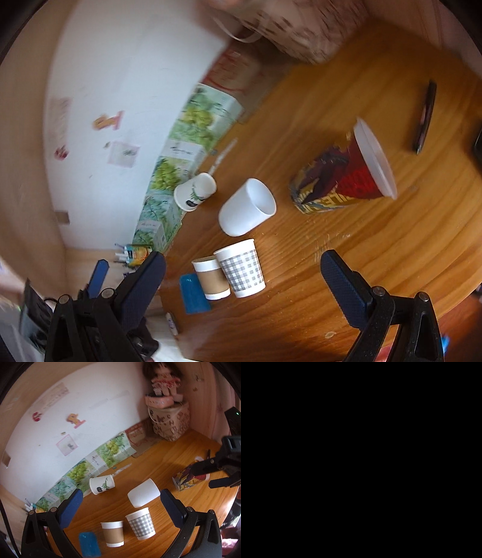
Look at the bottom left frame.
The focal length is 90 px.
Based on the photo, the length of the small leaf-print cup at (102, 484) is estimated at 3.8 inches.
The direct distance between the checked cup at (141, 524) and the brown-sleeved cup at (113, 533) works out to 3.3 inches.
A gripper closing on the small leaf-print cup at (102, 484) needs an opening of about 2.3 inches.
